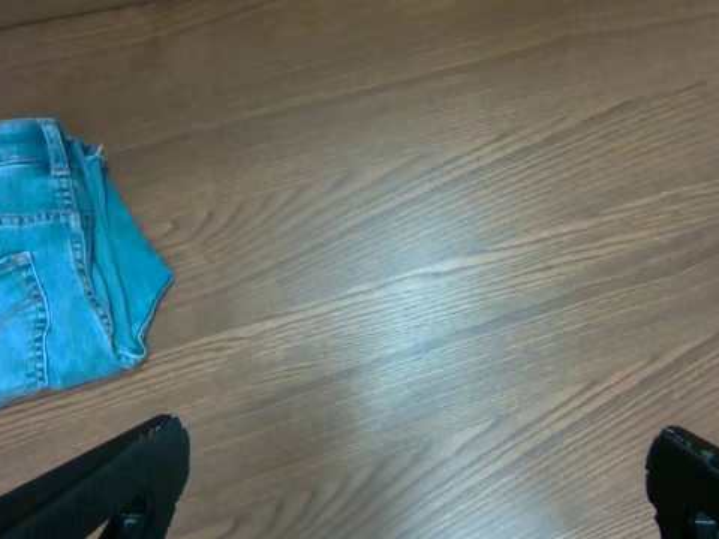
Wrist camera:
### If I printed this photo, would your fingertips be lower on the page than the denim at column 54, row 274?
yes

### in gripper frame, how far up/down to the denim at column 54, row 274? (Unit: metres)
down by 0.109 metres

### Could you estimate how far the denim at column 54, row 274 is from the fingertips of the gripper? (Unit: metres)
about 0.436 metres

